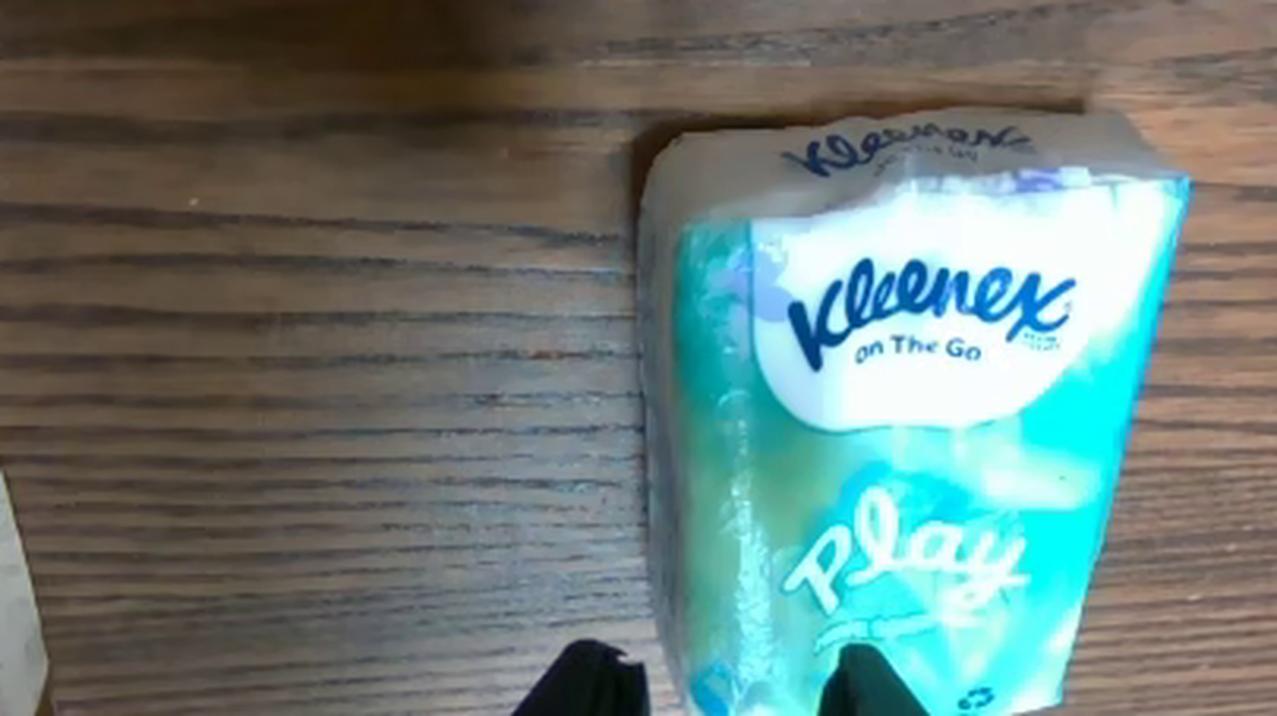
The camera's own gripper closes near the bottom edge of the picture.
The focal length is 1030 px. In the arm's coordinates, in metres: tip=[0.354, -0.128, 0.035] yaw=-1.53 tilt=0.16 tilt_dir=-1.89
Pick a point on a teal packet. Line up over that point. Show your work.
Teal packet: pixel (903, 266)
Going straight down, the gripper lands at: (679, 564)
Offset right in the image ≈ 0.021 m
Offset up in the image ≈ 0.034 m
Image right, in the arm's axes = (cos(yaw), sin(yaw)) = (cos(-1.53), sin(-1.53)) = (0.041, -0.999)
Image up, in the arm's axes = (-sin(yaw), cos(yaw)) = (0.999, 0.041)
Move = offset right × image right + offset up × image up = 0.021 × (0.041, -0.999) + 0.034 × (0.999, 0.041) = (0.035, -0.020) m
Goal = tip + move = (0.354, -0.128) + (0.035, -0.020) = (0.389, -0.148) m
Distance to move = √(0.035² + (-0.020)²) = 0.040 m
Lined up already (within 0.02 m)? 0.040 ≥ 0.02, so no
